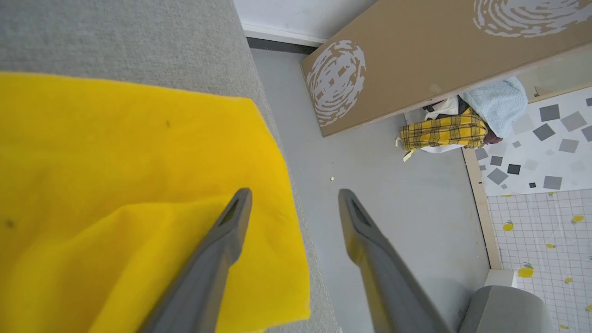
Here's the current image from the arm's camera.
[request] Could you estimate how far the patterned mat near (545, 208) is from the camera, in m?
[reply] around 1.058 meters
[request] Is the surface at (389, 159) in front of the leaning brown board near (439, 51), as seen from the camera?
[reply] no
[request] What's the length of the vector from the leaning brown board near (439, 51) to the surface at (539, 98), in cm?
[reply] around 102.9 centimeters
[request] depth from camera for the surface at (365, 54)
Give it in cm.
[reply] around 52.1 centimeters
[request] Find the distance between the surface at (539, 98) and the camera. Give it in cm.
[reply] around 98.7 centimeters
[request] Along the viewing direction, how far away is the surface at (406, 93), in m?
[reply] around 0.475 meters
